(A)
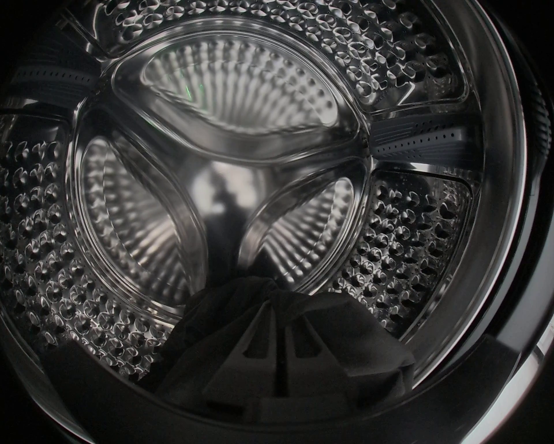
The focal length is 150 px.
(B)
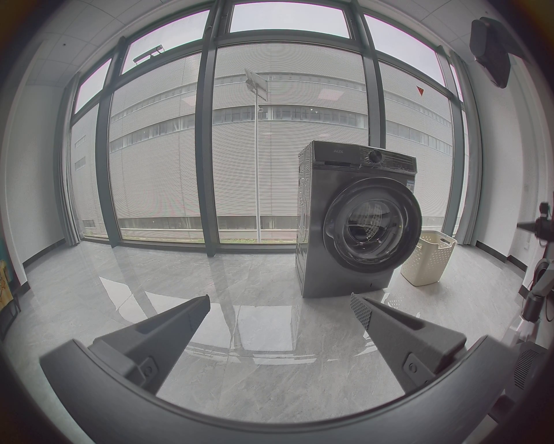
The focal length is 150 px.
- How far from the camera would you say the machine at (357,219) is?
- 69.3 cm.
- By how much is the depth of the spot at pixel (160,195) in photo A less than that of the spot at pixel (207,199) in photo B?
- 102.6 cm.
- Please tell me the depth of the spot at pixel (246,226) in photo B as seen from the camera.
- 135.8 cm.
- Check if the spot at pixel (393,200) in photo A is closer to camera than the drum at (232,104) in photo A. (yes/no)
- No.
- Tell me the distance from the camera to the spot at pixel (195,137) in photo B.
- 97.3 cm.
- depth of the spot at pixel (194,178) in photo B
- 120.6 cm.
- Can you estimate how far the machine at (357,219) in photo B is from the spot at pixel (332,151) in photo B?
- 35.1 cm.
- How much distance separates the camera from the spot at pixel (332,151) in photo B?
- 55.9 cm.
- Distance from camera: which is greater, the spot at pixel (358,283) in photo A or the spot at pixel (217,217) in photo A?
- The spot at pixel (358,283) in photo A.
